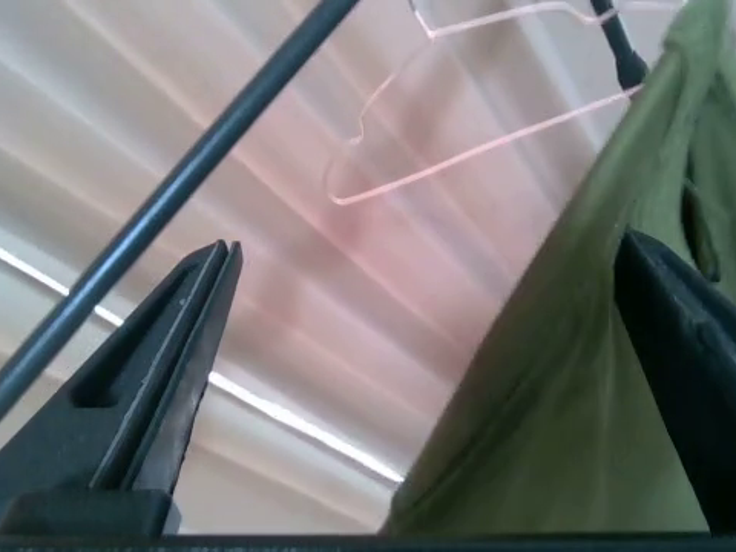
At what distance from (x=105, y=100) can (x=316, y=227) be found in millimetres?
303

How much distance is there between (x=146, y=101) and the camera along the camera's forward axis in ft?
1.917

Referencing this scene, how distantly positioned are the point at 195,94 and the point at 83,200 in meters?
0.181

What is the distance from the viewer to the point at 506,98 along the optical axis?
83.3 centimetres

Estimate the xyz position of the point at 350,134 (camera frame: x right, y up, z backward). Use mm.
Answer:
(-25, 203, -711)

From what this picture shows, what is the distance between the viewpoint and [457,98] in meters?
0.785

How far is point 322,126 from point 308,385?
394 millimetres

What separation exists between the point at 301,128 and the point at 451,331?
0.459 m

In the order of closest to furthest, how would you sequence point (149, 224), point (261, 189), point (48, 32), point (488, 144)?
1. point (149, 224)
2. point (48, 32)
3. point (261, 189)
4. point (488, 144)

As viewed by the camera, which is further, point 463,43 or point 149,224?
point 463,43

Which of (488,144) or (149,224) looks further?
(488,144)

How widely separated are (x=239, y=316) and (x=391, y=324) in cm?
25.9

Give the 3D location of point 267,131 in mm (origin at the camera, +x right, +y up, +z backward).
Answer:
(-131, 190, -653)

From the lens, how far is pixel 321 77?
26.40 inches

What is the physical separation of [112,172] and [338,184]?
28.8 cm

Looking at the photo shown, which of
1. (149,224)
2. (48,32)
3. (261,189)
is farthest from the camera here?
(261,189)

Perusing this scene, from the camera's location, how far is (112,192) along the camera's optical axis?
1.948 feet

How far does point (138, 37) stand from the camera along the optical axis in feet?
1.847

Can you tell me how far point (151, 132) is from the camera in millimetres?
592

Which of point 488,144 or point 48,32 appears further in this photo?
point 488,144

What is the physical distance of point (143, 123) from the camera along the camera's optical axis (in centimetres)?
58.6

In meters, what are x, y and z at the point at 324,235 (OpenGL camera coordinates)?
(-0.065, 0.061, -0.739)

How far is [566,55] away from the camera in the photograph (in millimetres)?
878
